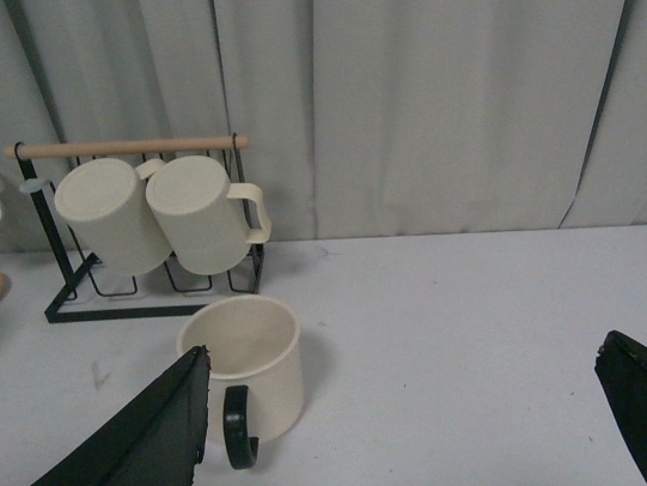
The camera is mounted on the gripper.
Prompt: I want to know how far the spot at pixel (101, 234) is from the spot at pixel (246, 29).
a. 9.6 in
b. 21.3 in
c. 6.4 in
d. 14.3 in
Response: a

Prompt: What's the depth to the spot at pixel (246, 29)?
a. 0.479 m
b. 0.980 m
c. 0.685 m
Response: a

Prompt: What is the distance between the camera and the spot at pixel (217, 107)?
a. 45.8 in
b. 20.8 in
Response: b

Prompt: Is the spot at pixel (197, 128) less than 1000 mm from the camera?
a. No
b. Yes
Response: b

